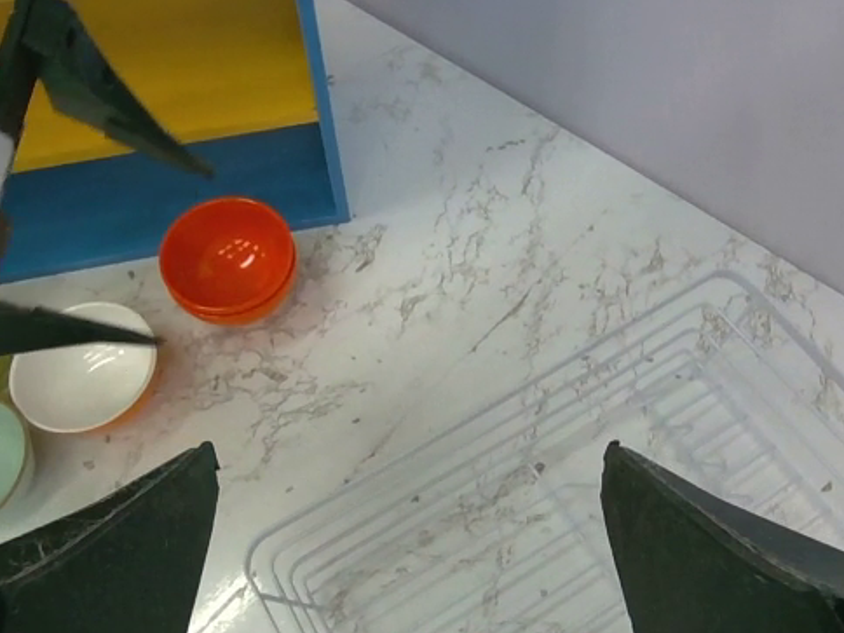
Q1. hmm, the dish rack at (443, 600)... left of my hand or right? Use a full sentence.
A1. The dish rack at (443, 600) lies to the gripper's right.

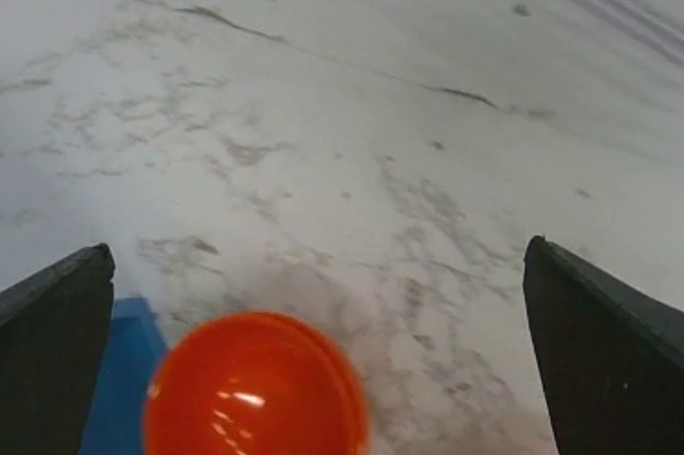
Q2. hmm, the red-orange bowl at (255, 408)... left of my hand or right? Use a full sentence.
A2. The red-orange bowl at (255, 408) lies to the gripper's left.

